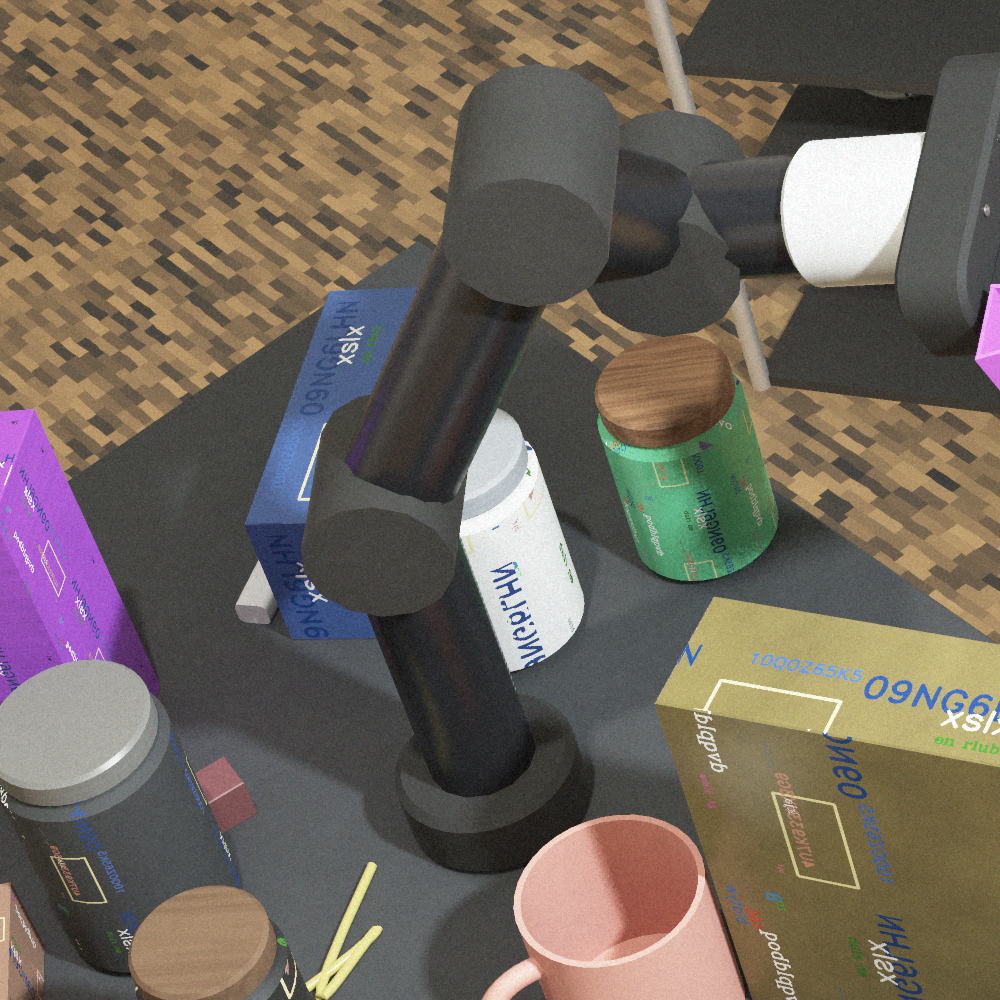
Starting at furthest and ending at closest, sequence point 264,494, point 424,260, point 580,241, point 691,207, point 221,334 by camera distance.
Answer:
point 221,334 → point 424,260 → point 264,494 → point 691,207 → point 580,241

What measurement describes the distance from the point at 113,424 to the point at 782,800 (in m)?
1.77

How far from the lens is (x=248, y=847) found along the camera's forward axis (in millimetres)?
1807

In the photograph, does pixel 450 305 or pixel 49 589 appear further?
pixel 49 589

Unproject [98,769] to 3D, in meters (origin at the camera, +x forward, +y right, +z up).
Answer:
(1.678, -0.177, -0.119)

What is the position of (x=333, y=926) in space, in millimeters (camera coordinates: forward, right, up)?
(1757, -77, -196)

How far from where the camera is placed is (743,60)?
2.83 meters

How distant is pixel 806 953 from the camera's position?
161.8 cm

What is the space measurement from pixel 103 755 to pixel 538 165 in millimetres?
369

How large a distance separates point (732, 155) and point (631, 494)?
245 mm

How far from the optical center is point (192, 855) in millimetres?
1734

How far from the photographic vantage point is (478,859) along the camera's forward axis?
1.75 metres

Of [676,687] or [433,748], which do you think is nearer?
[676,687]

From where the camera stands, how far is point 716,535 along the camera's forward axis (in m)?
1.83

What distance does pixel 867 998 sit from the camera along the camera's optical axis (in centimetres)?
162.2

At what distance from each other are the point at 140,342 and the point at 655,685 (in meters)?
1.57

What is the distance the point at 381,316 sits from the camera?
6.343 ft
